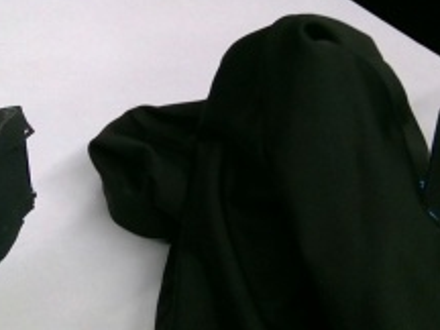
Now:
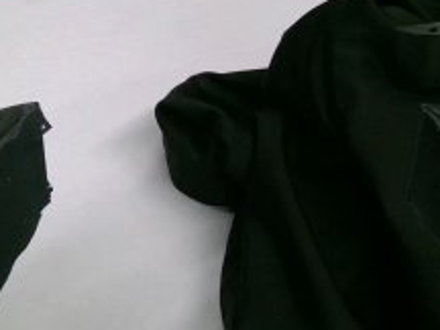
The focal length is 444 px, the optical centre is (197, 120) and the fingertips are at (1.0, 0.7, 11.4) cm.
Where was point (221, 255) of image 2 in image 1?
[157, 288]
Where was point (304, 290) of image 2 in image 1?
[232, 321]
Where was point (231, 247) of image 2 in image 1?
[166, 280]
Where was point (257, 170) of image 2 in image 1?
[193, 202]
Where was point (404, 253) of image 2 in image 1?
[320, 283]
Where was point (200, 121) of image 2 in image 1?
[133, 157]
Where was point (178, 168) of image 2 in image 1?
[114, 202]
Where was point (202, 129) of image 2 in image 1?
[136, 164]
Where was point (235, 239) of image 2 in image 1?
[169, 272]
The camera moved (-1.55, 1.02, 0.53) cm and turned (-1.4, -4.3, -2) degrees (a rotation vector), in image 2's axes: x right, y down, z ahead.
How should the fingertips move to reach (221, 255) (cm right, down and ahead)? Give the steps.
Same point in image 1: (157, 288)
Lens distortion: small
With the camera's turn undone = (157, 288) rotated by (1.4, 4.3, 2) degrees = (185, 274)
Parallax in x = 185 - 221 = -36 px
Pixels from centre = 185 - 197 = -12 px
Depth = (focal length * move right - pixels from centre * move ahead) / parallax = (444 * (-1.55) - (-12) * 0.53) / (-36) = (-688.2 - (-6.36)) / (-36) = -681.84 / (-36) = 18.9 cm
Right of the camera = (x - centre x) * depth / focal length = (221 - 197) * 18.9 / 444 = 1.0 cm
Down from the camera = (y - centre y) * depth / focal length = (255 - 120) * 18.9 / 444 = 5.7 cm
Offset = (right, down, depth) - fingertips = (1.0, 5.7, 18.9) - (1.0, 0.7, 11.4) = (0.0, 5.0, 7.5) cm
Between the fingers? no
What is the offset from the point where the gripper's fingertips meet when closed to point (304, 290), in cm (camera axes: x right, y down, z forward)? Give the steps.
Same point in image 1: (232, 321)
Lens distortion: small
With the camera's turn undone = (232, 321) rotated by (1.4, 4.3, 2) degrees = (258, 311)
Parallax in x = 258 - 304 = -46 px
Pixels from centre = 258 - 197 = 61 px
Depth = (focal length * move right - pixels from centre * move ahead) / parallax = (444 * (-1.55) - 61 * 0.53) / (-46) = (-688.2 - 32.33) / (-46) = -720.53 / (-46) = 15.7 cm
Right of the camera = (x - centre x) * depth / focal length = (304 - 197) * 15.7 / 444 = 3.8 cm
Down from the camera = (y - centre y) * depth / focal length = (290 - 120) * 15.7 / 444 = 6.0 cm
Offset = (right, down, depth) - fingertips = (3.8, 6.0, 15.7) - (1.0, 0.7, 11.4) = (2.8, 5.3, 4.3) cm
Between the fingers? no
